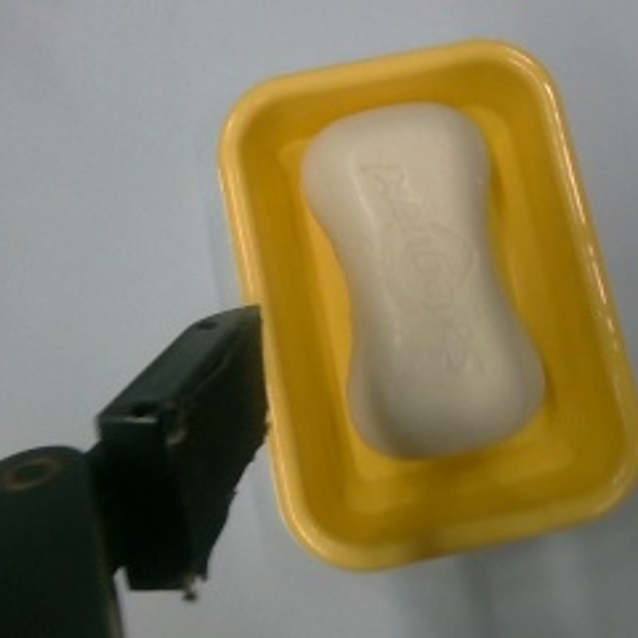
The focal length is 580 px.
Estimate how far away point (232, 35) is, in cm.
19.3
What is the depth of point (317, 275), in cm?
17.1
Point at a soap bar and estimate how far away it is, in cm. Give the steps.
Position in the image: (445, 392)
Edge pixels: (386, 107), (458, 453)
Span in pixels = sqrt((458 - 386)^2 + (453 - 107)^2) = 353 px
True span ≈ 9.0 cm
Depth = focal length * true span / span in pixels = 580 * 9.0 / 353 = 14.8 cm
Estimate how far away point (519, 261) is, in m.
0.174
